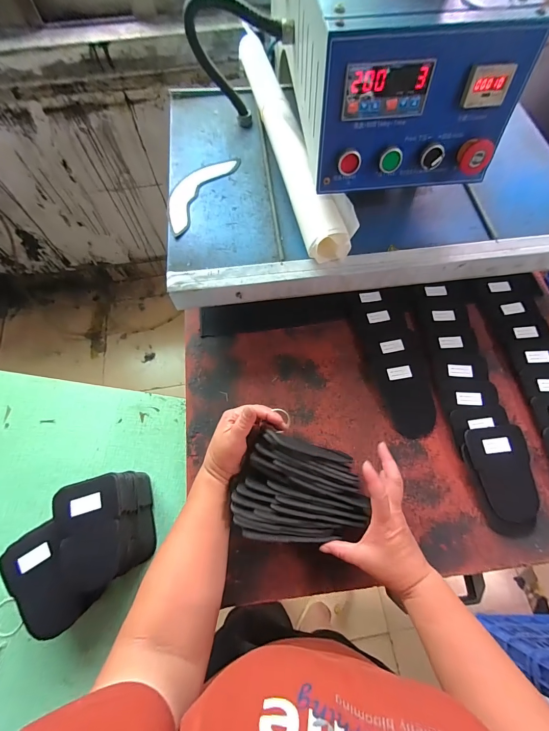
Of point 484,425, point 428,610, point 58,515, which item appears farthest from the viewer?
point 484,425

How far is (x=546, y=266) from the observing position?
1.762 ft

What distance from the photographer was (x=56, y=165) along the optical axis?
1066mm

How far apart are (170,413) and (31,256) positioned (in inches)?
51.00

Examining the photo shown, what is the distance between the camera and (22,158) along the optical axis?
1.022 meters

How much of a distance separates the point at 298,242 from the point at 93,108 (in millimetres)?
917

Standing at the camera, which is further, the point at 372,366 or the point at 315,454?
the point at 372,366

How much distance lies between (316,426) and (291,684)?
32.5 cm

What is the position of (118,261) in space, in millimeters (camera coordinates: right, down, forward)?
(-732, -488, 1479)

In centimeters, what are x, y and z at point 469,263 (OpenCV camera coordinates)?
(30.6, -16.1, 49.6)

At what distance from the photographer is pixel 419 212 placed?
52.8 cm

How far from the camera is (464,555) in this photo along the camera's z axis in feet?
1.475

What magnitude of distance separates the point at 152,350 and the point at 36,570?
1120mm

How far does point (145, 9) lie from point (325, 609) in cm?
178.9

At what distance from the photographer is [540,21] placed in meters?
0.320

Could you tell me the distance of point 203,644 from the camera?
0.328 metres

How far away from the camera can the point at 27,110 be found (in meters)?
0.910

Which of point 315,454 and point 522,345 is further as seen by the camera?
point 522,345

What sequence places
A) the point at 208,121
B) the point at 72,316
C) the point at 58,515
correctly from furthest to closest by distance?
1. the point at 72,316
2. the point at 208,121
3. the point at 58,515

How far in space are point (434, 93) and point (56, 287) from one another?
69.02 inches

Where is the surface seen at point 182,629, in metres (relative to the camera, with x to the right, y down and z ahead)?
(-0.093, 0.267, 0.320)

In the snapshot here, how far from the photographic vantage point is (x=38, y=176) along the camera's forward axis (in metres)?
1.087

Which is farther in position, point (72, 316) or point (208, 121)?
point (72, 316)
